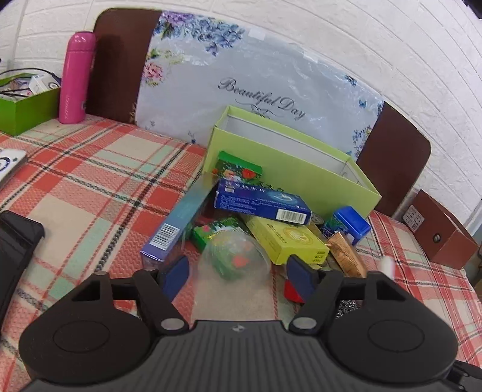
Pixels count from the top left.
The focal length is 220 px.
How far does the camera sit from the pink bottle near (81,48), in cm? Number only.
26.7
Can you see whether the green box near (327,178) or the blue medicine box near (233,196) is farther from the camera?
green box
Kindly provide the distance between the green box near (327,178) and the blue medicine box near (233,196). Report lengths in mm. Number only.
146
